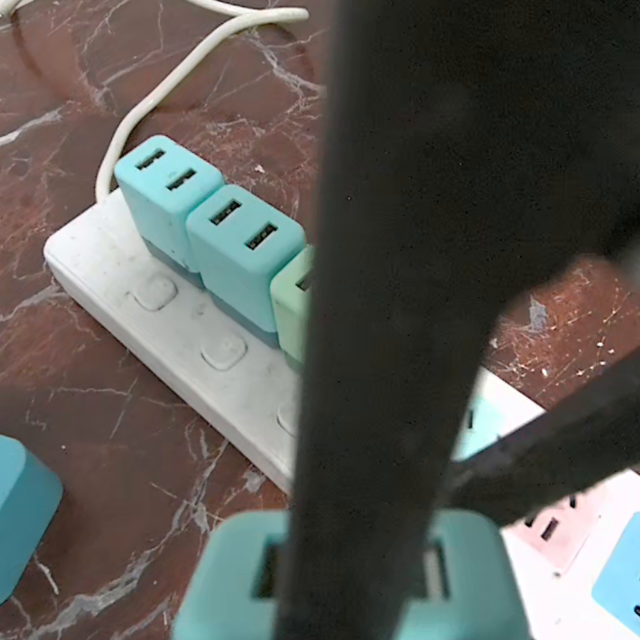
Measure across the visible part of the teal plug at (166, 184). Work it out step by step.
Actual size ≈ 4.1 cm
Opposite edges: (147, 247), (178, 145)
Apparent size = sqrt((178 - 147)^2 + (247 - 145)^2) = 107 px
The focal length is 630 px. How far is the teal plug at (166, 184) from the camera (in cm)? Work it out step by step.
Distance from the camera = focal length * actual size / apparent size = 630 * 4.1 / 107 = 24.1 cm
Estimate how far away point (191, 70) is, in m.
0.397
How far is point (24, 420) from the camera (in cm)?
26.6
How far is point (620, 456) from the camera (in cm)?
9.0
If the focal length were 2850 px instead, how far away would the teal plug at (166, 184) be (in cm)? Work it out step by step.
Distance from the camera = focal length * actual size / apparent size = 2850 * 4.1 / 107 = 109.2 cm
